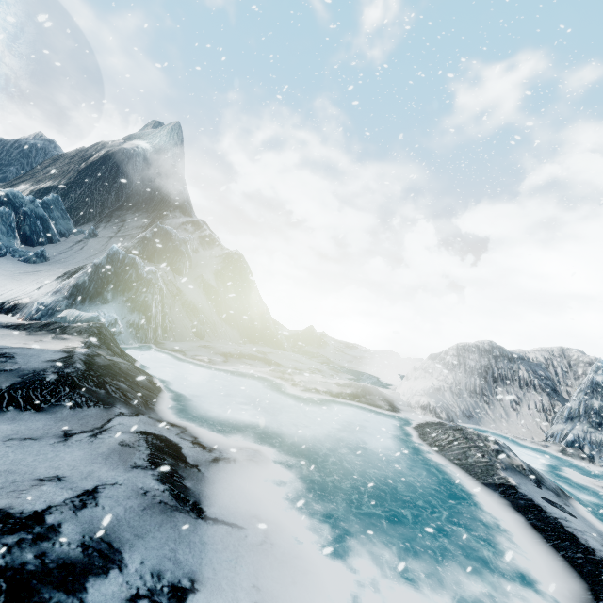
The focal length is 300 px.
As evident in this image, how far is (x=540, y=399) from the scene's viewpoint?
1845 centimetres

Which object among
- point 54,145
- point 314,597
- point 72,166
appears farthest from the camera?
point 54,145

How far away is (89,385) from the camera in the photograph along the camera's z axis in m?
7.44

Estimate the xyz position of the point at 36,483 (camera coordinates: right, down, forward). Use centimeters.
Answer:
(-348, 239, 396)

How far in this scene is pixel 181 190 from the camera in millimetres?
44531

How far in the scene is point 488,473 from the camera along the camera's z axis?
28.2 feet

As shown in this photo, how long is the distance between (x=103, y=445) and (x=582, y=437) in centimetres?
2015

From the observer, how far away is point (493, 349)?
2108 cm

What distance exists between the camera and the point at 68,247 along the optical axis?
3050 cm

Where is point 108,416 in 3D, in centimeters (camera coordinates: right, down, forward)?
(-433, 259, 678)

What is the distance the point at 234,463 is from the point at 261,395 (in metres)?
7.56

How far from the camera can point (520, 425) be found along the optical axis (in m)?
17.0

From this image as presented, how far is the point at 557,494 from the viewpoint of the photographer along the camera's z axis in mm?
8391

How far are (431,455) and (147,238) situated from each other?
28.8 metres

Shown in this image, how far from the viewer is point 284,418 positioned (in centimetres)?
1110

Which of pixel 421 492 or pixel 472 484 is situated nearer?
pixel 421 492

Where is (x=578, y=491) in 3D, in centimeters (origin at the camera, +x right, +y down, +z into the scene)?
(932, 638, 1012)

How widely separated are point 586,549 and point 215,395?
11.1 metres

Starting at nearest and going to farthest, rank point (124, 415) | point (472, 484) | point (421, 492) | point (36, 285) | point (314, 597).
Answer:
point (314, 597) → point (124, 415) → point (421, 492) → point (472, 484) → point (36, 285)

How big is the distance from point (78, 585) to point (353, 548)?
3818 millimetres

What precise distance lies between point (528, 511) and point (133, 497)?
8309 millimetres

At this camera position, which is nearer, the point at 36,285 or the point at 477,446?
the point at 477,446

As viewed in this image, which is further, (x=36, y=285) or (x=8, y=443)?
(x=36, y=285)
